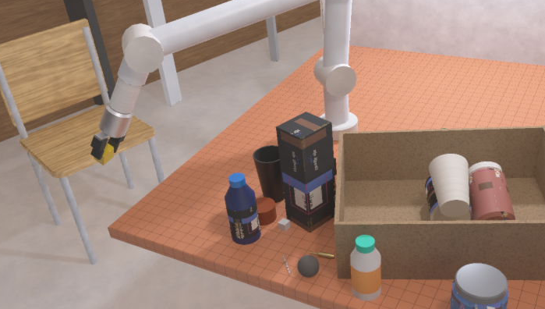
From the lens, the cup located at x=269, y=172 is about 1143 mm away.
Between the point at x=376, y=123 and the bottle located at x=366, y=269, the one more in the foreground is the bottle located at x=366, y=269.
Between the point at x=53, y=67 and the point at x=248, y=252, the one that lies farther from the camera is the point at x=53, y=67.
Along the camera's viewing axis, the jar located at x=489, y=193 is 1007 mm out.
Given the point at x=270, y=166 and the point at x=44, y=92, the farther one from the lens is the point at x=44, y=92.
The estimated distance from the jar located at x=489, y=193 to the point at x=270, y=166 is 410 mm.
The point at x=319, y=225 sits 1107 mm from the camera.
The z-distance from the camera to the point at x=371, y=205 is 1145 mm.
